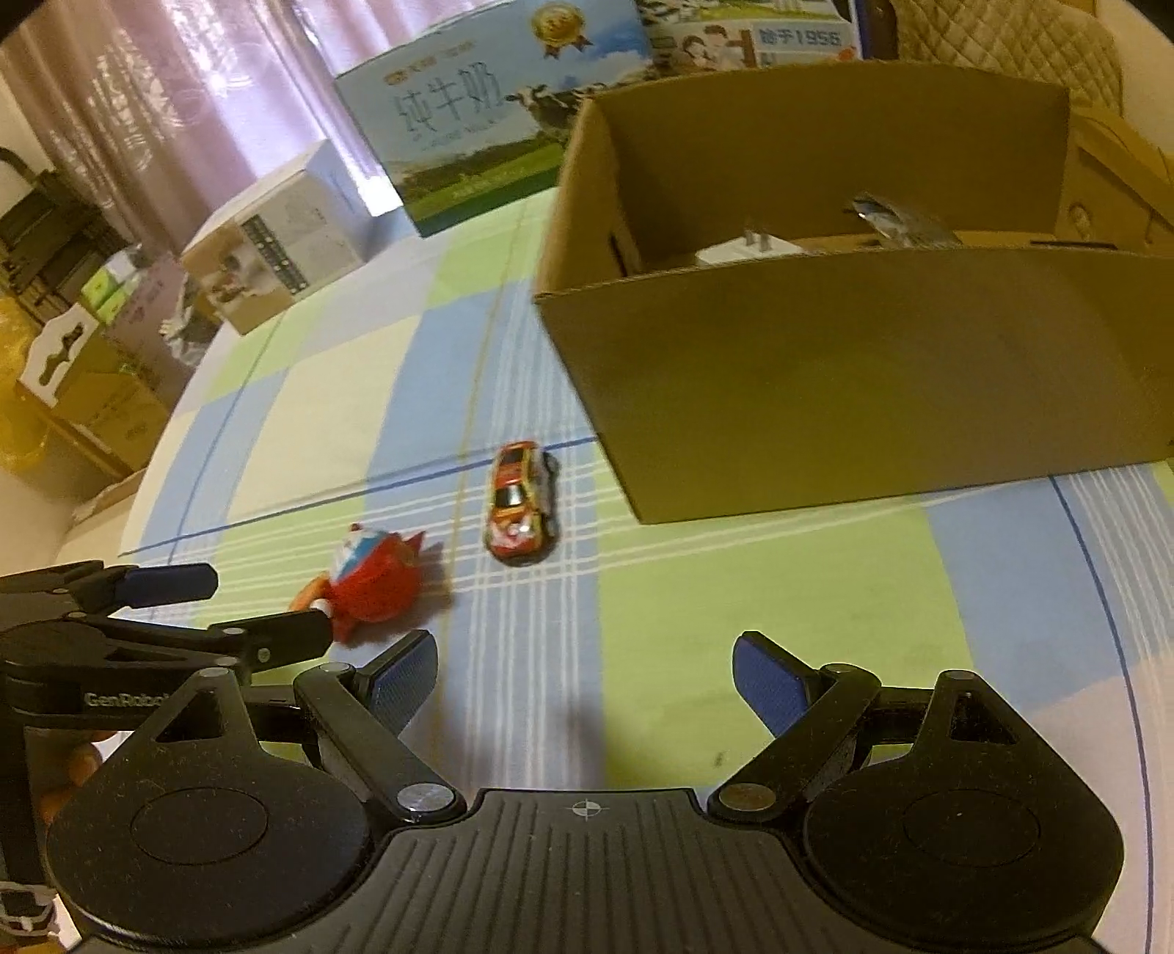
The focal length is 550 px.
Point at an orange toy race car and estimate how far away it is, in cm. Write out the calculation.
Position in the image: (519, 528)
Endpoints: (489, 501), (553, 501)
Size in the image = 553 − 489 = 64 px
Physical size ≈ 3.0 cm
Distance = focal length × physical size ÷ size in the image = 550 × 3.0 ÷ 64 = 25.8 cm
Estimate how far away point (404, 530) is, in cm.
28.7
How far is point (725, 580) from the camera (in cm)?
21.7
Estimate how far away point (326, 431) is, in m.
0.36
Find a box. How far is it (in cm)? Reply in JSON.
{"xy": [295, 230], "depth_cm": 44.7}
